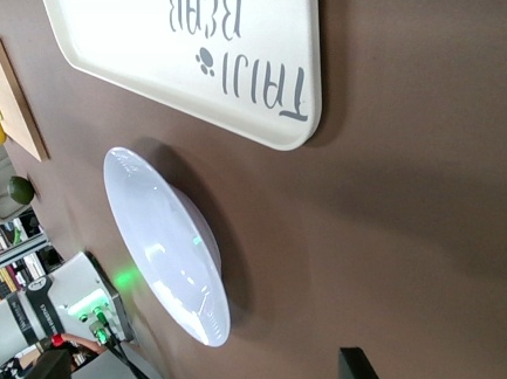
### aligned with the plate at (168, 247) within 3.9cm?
No

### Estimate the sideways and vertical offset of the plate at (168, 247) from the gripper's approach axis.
6.1cm to the left and 4.3cm down

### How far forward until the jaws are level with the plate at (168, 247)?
33.8cm

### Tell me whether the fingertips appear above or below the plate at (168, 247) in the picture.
Below

